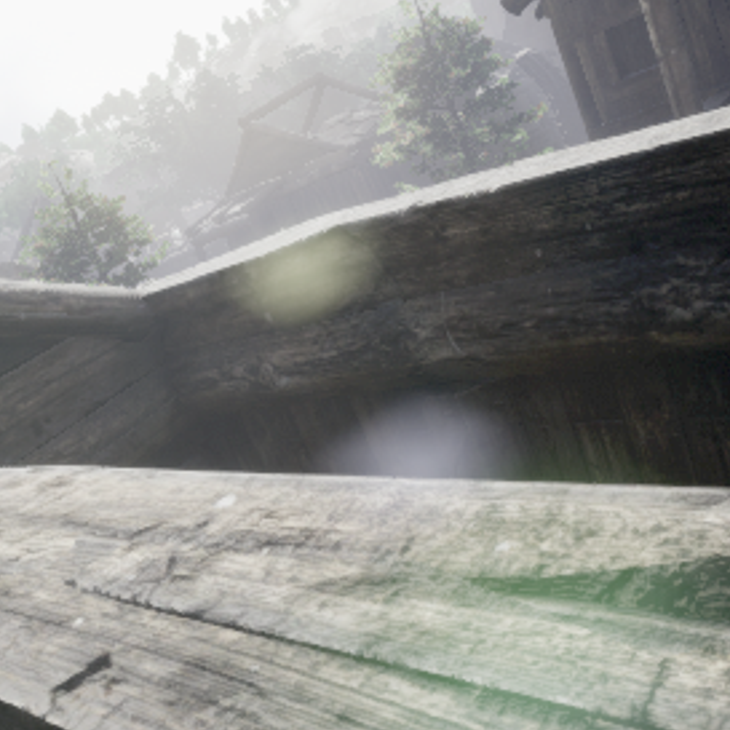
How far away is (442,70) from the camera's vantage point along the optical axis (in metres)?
25.1

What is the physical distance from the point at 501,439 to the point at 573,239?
1118 mm

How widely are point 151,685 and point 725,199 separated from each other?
7.79ft

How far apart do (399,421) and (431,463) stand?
0.28 metres

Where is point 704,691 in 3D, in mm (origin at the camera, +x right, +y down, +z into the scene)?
(315, 304, 806)

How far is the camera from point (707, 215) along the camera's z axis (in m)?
2.84

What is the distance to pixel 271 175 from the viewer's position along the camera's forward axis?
36.6 metres

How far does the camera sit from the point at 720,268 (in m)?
2.86

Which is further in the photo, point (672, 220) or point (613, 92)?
point (613, 92)

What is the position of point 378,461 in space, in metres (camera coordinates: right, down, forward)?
(0.07, 0.51, 4.56)

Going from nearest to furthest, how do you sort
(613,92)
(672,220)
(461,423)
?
1. (672,220)
2. (461,423)
3. (613,92)

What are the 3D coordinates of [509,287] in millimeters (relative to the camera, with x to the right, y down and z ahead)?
(568, -306, 3399)

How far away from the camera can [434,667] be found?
977 millimetres

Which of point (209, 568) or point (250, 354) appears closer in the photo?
point (209, 568)

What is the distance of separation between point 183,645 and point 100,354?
3683mm

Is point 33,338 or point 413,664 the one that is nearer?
point 413,664

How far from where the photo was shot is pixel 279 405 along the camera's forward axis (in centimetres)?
474

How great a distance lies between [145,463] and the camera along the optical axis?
5.02 metres

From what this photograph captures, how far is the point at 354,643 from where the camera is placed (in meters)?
1.08

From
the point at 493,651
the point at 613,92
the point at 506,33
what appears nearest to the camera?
the point at 493,651

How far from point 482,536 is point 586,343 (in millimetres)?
2181

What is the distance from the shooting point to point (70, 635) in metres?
1.40

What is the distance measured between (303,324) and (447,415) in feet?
2.75
